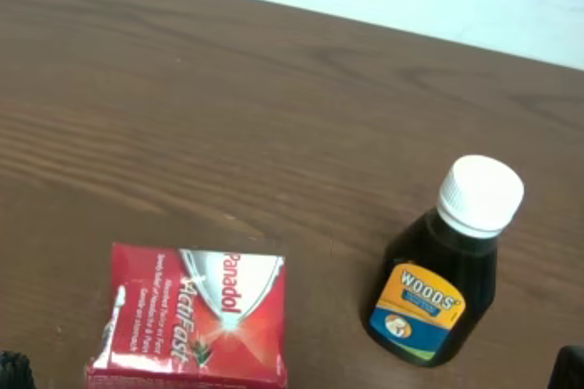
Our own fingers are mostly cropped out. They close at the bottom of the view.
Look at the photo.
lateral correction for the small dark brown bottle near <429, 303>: right
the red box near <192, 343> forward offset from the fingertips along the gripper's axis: 11 cm
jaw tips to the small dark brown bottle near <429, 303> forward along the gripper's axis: 13 cm
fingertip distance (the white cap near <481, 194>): 15 cm
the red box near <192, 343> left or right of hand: left
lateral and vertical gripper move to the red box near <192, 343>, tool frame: left by 4 cm, down by 9 cm
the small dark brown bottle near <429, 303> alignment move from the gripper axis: right by 7 cm, down by 8 cm
